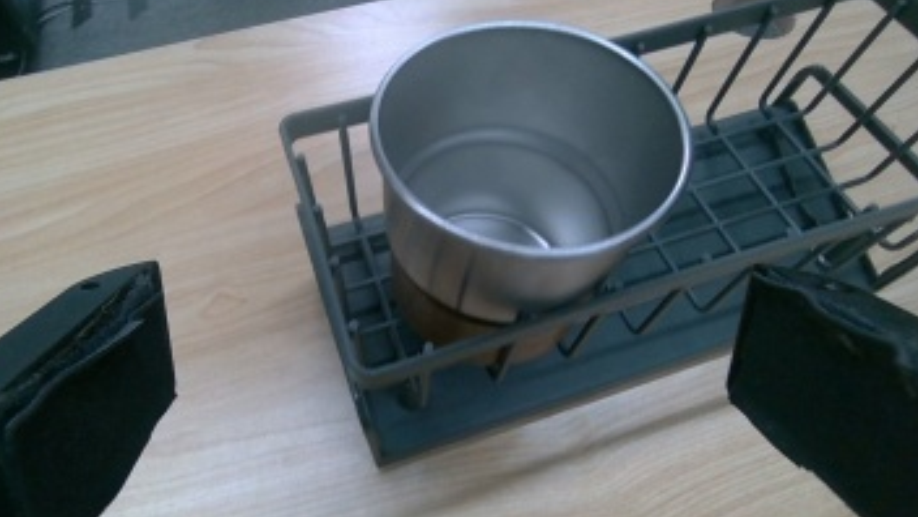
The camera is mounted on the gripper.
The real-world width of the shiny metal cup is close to 7.7 centimetres.
